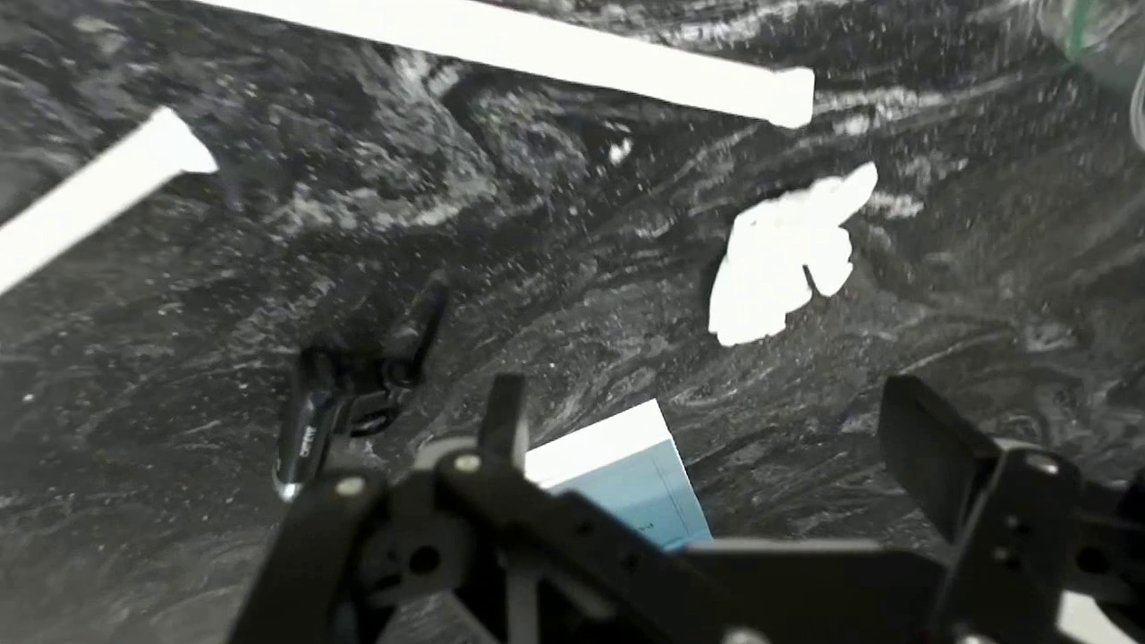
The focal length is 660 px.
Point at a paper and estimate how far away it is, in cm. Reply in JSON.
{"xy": [784, 254], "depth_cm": 30.7}
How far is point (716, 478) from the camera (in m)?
0.515
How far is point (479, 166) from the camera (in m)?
0.265
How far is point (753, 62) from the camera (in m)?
0.265
